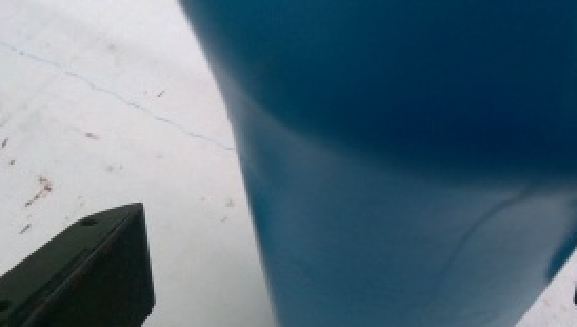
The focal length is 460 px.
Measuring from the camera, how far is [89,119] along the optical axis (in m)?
0.233

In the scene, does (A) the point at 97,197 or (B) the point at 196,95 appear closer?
(A) the point at 97,197

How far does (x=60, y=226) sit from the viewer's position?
19.8 cm

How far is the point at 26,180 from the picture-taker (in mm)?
213

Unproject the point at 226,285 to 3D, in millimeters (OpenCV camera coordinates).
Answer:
(-24, 48, 179)

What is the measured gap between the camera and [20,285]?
2.62 inches

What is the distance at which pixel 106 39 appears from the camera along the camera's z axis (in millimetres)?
268

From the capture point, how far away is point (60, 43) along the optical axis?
267mm

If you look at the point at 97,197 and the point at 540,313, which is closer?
the point at 540,313

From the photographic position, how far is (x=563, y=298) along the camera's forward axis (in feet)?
0.554

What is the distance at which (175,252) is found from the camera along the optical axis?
189 millimetres

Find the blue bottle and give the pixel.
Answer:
(382, 290)

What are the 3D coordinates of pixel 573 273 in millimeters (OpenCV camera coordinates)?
(115, 44, 174)

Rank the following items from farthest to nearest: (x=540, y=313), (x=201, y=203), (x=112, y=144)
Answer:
(x=112, y=144) > (x=201, y=203) > (x=540, y=313)

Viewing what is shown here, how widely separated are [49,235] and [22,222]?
15mm

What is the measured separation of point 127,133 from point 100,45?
0.069 meters

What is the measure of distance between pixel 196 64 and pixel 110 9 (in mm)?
74
